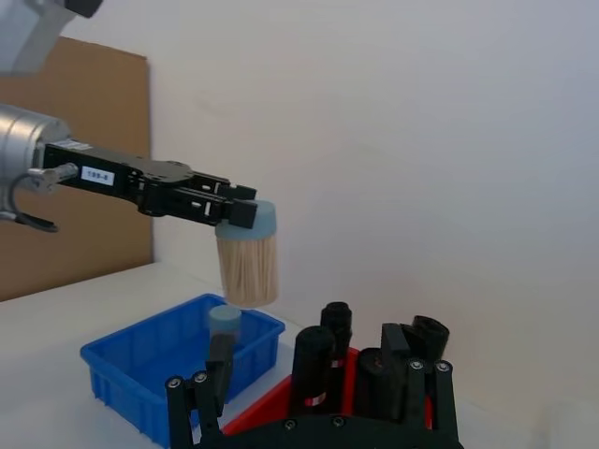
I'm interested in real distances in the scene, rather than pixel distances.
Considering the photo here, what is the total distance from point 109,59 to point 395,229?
0.69 meters

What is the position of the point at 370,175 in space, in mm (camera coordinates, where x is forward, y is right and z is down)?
(582, 113, -78)

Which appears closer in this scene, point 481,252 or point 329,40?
point 481,252

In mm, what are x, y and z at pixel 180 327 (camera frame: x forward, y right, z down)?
(609, -196, 171)

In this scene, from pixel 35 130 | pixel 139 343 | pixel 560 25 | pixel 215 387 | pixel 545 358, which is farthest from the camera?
pixel 139 343

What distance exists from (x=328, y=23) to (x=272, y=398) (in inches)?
21.57

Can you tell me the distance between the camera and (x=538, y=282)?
18.25 inches

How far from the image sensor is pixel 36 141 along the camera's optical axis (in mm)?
241

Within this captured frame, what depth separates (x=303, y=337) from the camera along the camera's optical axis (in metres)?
0.38

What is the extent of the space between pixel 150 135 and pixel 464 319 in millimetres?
783

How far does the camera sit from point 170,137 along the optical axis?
33.48 inches

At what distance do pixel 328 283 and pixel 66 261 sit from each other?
0.58 meters

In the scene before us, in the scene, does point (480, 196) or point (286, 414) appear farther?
point (480, 196)

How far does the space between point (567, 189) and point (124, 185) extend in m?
0.47

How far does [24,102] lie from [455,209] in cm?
77.2

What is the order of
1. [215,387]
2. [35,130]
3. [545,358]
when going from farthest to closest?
[545,358] > [35,130] > [215,387]

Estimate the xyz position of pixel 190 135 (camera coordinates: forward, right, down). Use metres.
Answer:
(0.809, -0.237, -0.198)

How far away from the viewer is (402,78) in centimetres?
52.7

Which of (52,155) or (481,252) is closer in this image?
(52,155)

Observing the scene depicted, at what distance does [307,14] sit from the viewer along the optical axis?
1.958 ft

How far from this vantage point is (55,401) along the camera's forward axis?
0.49 metres

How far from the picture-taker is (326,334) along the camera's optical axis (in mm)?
389

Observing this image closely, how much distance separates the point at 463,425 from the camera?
502 mm
